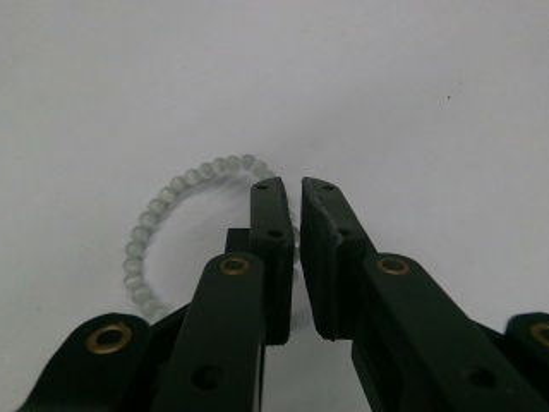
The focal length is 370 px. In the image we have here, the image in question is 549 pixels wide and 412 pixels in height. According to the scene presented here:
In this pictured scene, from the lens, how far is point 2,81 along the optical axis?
165 millimetres

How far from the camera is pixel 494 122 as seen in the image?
0.143 metres

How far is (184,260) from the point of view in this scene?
132mm

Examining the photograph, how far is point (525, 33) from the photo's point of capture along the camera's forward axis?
156 millimetres

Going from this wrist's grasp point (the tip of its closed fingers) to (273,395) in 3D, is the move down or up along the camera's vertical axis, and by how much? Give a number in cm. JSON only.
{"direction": "down", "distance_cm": 5.7}

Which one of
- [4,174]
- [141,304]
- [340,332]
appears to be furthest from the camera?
[4,174]

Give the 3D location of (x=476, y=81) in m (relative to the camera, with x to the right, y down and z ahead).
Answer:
(0.081, -0.050, 0.150)

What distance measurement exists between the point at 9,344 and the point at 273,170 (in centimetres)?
11.1

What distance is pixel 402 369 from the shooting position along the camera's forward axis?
0.058 m

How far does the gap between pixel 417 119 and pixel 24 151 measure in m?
0.160

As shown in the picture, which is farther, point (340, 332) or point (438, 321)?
point (340, 332)

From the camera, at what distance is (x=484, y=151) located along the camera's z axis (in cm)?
13.9

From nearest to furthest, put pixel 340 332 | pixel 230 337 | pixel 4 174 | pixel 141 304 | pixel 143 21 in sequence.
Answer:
pixel 230 337, pixel 340 332, pixel 141 304, pixel 4 174, pixel 143 21

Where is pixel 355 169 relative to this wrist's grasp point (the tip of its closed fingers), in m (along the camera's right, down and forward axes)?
(0.023, -0.016, 0.028)

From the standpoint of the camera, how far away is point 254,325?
2.34 inches

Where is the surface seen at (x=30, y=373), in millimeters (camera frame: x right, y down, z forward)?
(-82, 56, 121)

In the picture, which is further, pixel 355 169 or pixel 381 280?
pixel 355 169

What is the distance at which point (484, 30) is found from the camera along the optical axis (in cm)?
15.8

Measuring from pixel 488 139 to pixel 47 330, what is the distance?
17.3 cm

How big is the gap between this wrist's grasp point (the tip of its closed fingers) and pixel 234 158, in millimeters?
45

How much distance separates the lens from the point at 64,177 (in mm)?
146

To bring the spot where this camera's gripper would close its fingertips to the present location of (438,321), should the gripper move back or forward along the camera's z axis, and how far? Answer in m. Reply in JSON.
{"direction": "back", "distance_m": 0.052}

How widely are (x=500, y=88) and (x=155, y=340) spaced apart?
6.11 inches

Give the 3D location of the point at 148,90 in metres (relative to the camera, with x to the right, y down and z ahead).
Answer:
(-0.054, -0.050, 0.158)

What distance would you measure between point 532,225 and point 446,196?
2.9 centimetres

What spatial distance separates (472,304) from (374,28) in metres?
0.119

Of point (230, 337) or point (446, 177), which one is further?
point (446, 177)
